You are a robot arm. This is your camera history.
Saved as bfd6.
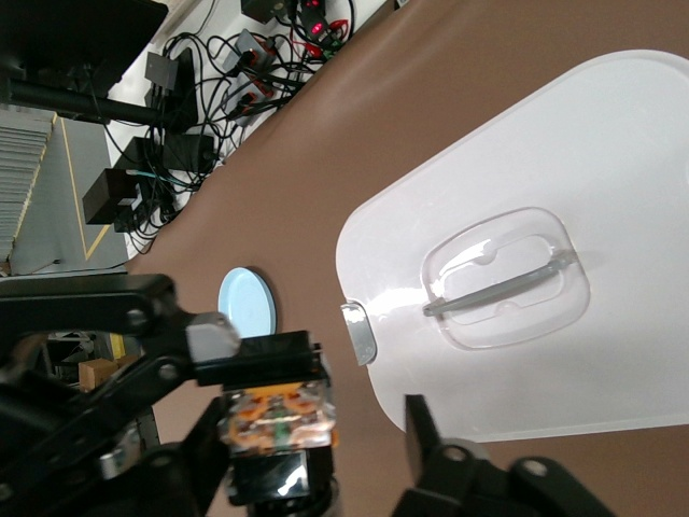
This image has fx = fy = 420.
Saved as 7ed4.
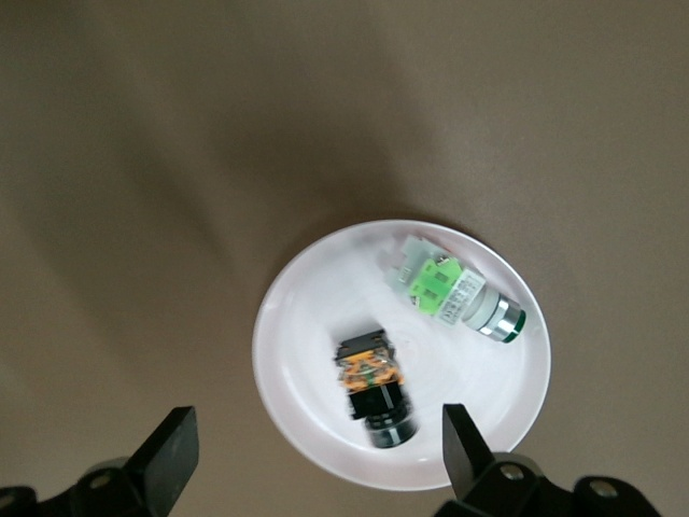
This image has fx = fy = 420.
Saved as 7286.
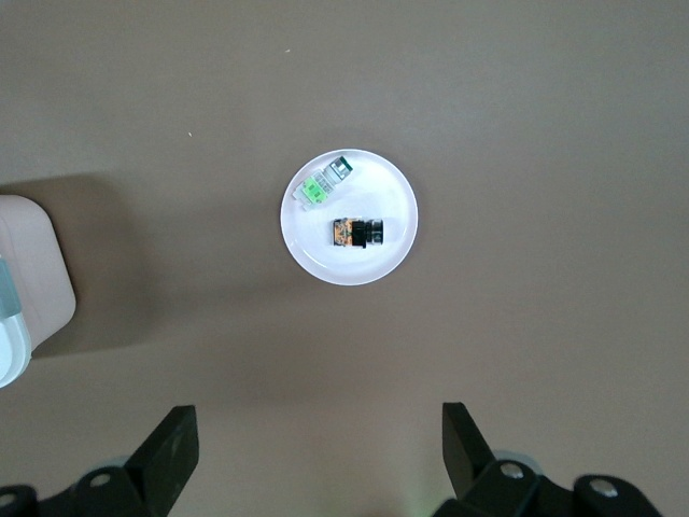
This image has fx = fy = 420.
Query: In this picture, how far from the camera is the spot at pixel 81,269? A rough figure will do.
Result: about 24 in
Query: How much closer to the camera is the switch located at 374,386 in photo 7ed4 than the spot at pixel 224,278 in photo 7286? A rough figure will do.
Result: 14 in
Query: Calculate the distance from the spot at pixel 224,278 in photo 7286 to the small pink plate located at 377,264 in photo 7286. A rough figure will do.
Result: about 9 in
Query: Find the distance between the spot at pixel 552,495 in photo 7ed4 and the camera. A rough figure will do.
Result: about 4 in
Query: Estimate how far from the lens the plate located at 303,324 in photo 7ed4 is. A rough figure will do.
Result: about 11 in
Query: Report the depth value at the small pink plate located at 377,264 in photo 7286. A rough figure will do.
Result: about 23 in
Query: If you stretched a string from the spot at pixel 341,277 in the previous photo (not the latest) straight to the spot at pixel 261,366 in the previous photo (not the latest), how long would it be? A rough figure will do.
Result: about 3 in
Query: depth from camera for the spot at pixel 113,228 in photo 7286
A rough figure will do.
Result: about 23 in
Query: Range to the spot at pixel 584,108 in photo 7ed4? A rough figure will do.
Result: about 9 in
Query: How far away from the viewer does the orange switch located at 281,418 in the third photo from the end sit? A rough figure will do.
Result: about 5 in
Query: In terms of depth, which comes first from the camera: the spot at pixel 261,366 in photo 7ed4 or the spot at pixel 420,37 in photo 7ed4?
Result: the spot at pixel 420,37 in photo 7ed4
